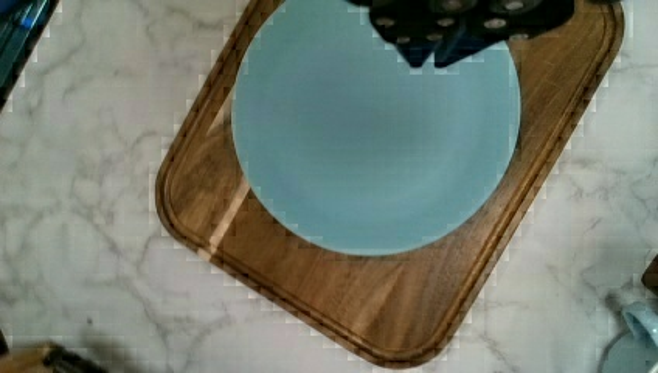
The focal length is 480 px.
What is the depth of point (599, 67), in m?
0.413
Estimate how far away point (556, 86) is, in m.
0.419
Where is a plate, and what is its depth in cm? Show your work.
Pixel: (376, 142)
Edge pixels: (234, 97), (504, 170)
Size in the image = √((504 − 234)² + (170 − 97)²) = 280 px
Actual size ≈ 24.8 cm
Depth = focal length × actual size / size in the image = 480 × 24.8 / 280 = 42.5 cm
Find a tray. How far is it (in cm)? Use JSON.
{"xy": [387, 303], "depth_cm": 43.6}
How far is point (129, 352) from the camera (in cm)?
48.2
